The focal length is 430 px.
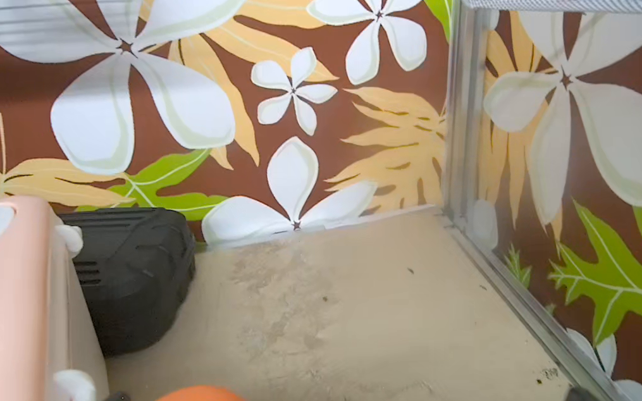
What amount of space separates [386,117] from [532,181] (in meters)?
0.19

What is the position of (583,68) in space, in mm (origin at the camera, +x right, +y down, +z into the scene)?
(223, -105, 344)

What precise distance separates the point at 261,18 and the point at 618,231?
1.284ft

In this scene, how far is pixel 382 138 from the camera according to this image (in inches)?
21.56

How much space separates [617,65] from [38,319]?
1.290 feet

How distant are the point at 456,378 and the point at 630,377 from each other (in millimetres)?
156

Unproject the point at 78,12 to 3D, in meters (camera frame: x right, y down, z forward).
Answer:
(-0.238, -0.174, 0.424)

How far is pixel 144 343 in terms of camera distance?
15.26 inches

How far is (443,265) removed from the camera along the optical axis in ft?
1.50

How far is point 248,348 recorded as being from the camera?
1.254 feet

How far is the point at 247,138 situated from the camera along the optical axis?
1.683 feet

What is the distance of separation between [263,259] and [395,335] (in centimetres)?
17.8

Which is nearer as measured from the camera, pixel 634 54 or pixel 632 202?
pixel 634 54

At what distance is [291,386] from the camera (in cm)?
34.4

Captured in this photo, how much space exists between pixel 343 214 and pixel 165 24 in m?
0.30

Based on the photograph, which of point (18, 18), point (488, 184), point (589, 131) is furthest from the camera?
point (488, 184)

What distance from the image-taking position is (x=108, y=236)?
1.369ft

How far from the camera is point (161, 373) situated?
1.202 ft

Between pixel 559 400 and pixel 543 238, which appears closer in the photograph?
pixel 559 400

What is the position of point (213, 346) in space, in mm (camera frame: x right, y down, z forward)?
(-92, 117, 387)

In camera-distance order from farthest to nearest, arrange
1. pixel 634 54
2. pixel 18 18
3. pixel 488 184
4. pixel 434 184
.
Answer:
pixel 434 184 → pixel 488 184 → pixel 18 18 → pixel 634 54

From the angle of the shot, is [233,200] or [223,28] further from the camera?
[233,200]

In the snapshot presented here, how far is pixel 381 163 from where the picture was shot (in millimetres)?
562
